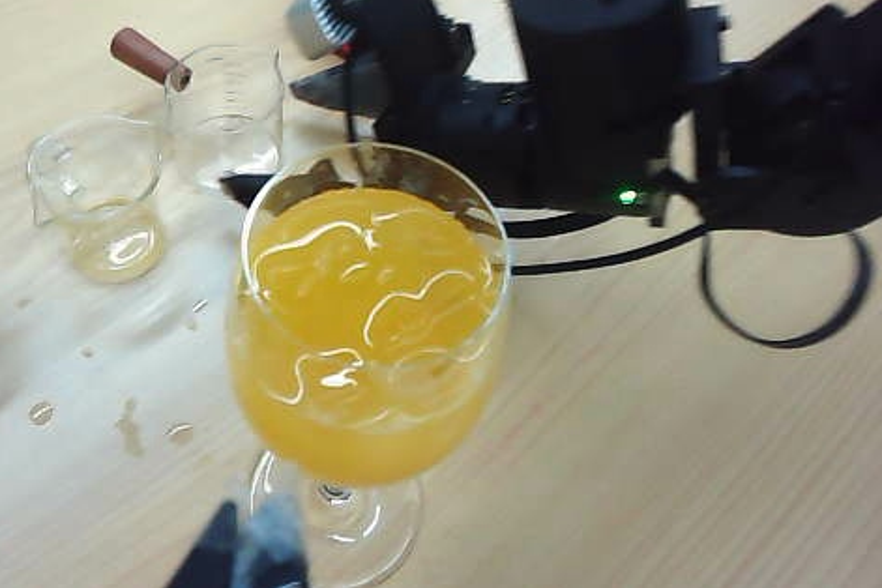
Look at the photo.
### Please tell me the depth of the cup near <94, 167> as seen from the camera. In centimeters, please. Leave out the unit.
46.3

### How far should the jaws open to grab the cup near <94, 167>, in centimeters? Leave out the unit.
6.2

